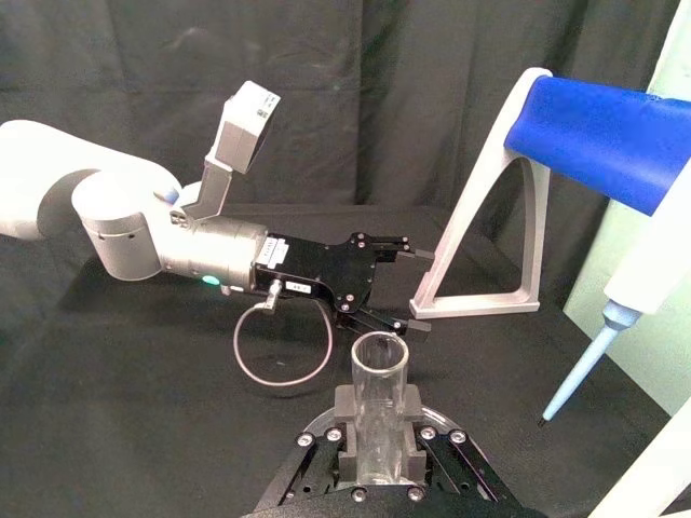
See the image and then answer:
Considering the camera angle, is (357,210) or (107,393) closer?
(107,393)

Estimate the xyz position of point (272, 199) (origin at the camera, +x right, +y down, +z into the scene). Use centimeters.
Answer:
(-13.7, -11.5, 80.6)

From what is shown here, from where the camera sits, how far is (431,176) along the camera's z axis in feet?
2.691

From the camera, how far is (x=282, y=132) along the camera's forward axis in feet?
2.431

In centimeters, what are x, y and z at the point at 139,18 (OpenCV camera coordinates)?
(-31.2, -36.7, 64.0)

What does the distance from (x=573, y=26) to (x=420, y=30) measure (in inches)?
9.95

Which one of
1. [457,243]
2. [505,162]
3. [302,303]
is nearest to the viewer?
[505,162]

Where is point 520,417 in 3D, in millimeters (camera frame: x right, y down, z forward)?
(162, 145, 389)

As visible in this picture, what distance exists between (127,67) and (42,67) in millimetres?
130

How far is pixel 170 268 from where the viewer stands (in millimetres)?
352

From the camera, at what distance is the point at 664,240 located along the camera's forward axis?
0.226m

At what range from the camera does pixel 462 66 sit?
71.7cm

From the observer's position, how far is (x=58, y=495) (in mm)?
290

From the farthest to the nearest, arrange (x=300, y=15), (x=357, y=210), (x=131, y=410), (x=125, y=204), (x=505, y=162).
(x=357, y=210)
(x=300, y=15)
(x=505, y=162)
(x=131, y=410)
(x=125, y=204)

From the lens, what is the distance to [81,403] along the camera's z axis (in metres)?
0.358

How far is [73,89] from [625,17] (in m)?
0.897

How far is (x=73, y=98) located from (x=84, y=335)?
46.2cm

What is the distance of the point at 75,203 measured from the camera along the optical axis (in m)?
0.327

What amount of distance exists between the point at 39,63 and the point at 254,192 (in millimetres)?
384

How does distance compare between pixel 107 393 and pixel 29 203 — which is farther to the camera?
pixel 107 393

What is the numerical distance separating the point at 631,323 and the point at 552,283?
2.404 feet

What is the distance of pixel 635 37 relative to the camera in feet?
2.264

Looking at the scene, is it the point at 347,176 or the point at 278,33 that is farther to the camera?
the point at 347,176
